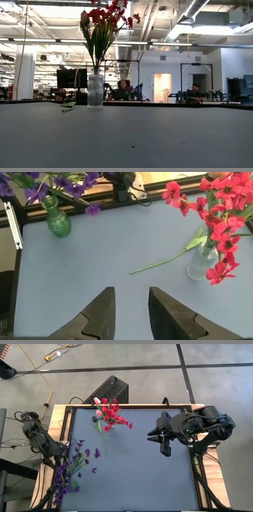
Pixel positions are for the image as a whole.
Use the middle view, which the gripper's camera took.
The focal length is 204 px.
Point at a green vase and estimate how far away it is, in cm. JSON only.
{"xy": [58, 219], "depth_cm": 61.9}
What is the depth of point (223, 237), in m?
0.266
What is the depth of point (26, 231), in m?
0.711
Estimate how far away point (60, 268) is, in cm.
62.3
